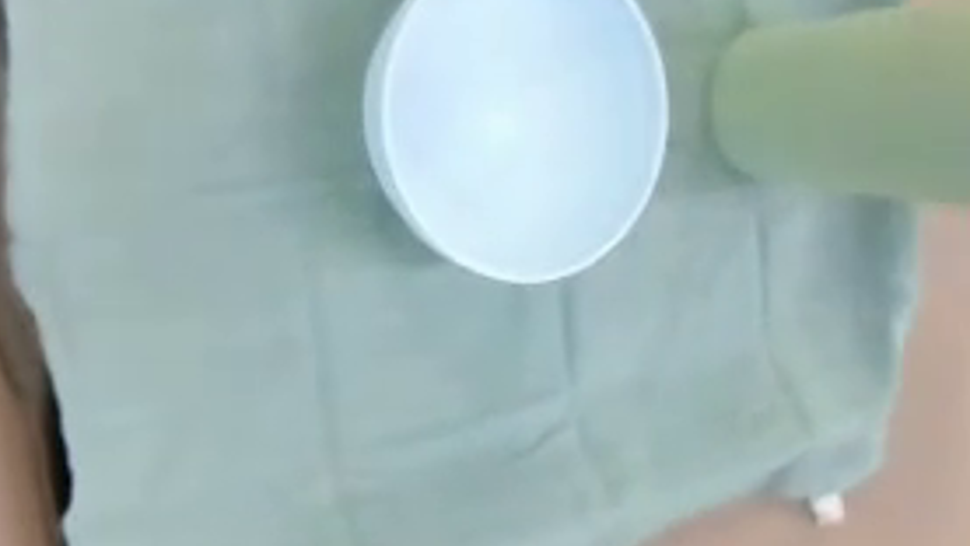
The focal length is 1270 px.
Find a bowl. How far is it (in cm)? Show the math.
Pixel: (513, 96)
Opposite edges: (365, 110), (667, 110)
Apparent size = 667 - 365 = 302 px
Physical size ≈ 11.3 cm
Depth = focal length · physical size / apparent size = 1270 · 11.3 / 302 = 47.5 cm
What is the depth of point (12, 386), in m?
0.376
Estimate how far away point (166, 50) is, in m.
0.402
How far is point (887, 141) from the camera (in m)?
0.474
